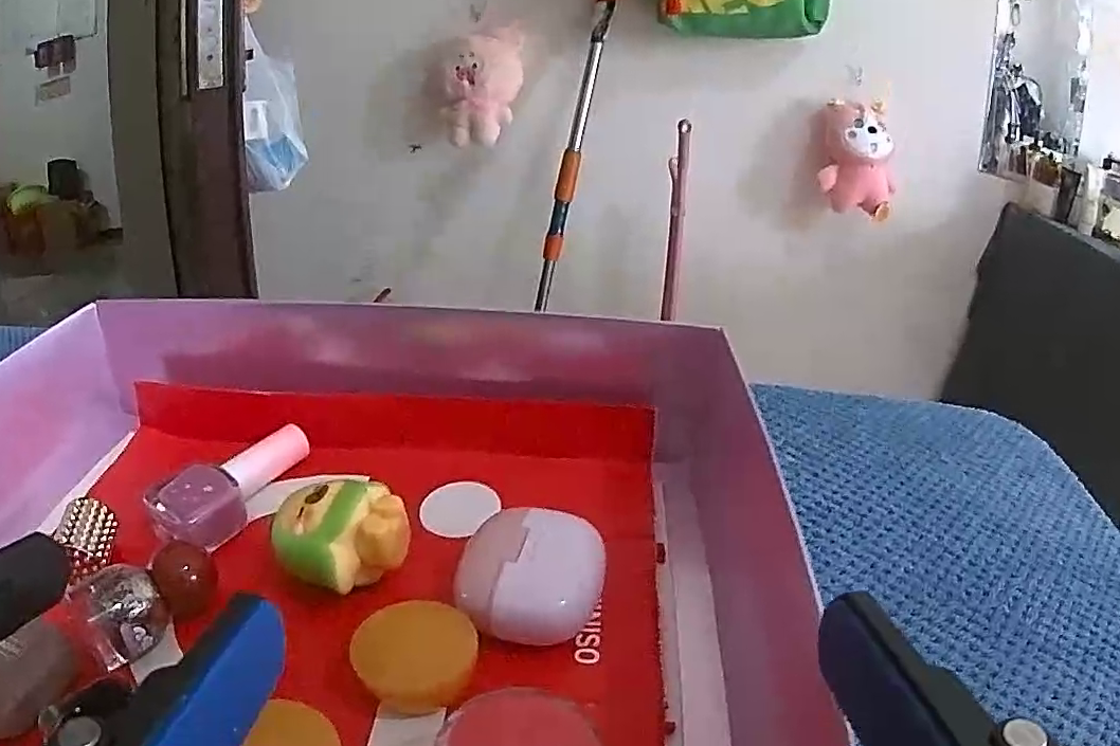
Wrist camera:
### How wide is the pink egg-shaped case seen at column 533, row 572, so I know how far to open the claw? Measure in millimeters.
46 mm

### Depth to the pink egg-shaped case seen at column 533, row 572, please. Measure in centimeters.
19.3 cm

